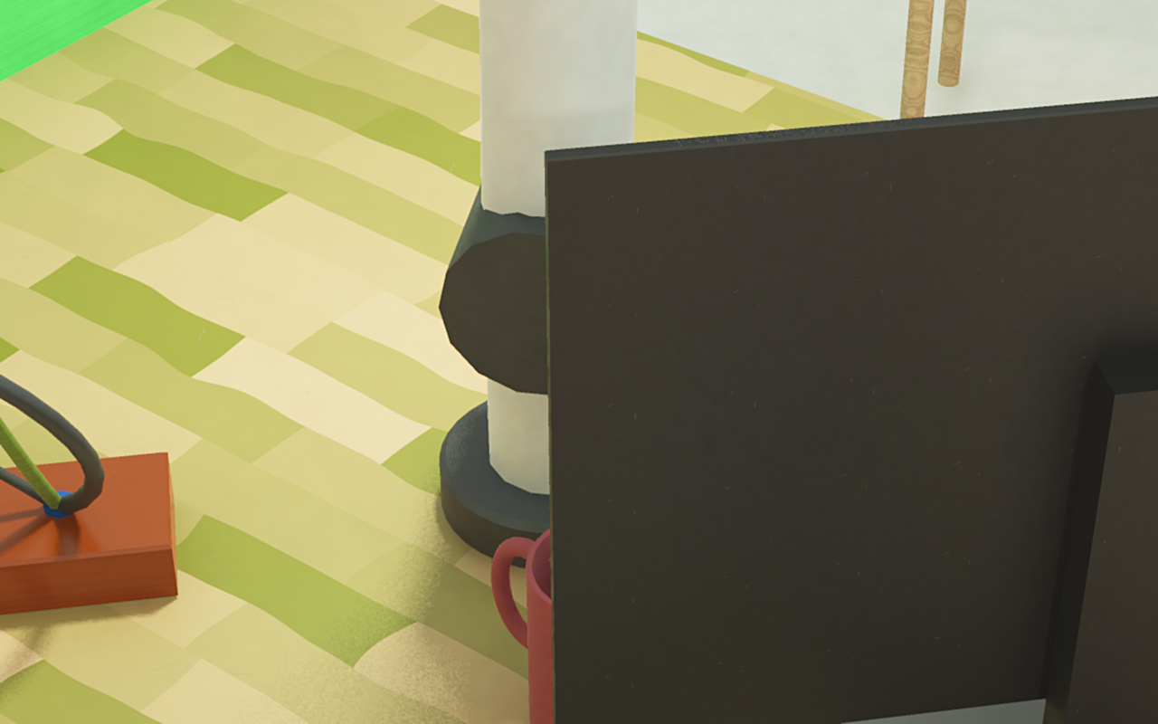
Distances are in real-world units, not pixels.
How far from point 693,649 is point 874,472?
0.400 feet

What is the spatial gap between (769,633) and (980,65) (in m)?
2.246

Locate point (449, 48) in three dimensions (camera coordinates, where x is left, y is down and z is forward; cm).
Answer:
(9.8, -23.7, 186.6)

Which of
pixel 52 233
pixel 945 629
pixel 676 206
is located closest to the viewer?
pixel 676 206

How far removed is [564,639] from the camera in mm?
1114

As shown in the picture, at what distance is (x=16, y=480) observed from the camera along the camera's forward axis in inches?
53.31

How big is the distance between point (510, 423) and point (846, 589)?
0.974ft

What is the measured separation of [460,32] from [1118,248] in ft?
3.057

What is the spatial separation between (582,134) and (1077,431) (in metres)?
0.305

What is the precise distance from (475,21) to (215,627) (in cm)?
69.6

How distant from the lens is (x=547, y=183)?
97.0cm

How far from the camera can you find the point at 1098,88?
10.574ft

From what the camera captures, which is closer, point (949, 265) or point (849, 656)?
point (949, 265)

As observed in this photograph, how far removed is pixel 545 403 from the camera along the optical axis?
4.414ft

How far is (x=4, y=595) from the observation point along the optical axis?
53.00 inches

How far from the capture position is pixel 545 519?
1.365m

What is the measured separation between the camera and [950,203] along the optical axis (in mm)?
1007

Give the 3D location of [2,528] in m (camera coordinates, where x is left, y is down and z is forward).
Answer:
(0.317, 0.092, 1.357)

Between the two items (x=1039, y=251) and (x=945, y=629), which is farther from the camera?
(x=945, y=629)

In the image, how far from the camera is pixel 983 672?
117.0 centimetres

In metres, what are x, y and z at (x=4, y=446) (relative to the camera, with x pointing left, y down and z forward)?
(0.302, 0.044, 1.300)

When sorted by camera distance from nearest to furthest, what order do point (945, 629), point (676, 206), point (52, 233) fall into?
point (676, 206)
point (945, 629)
point (52, 233)
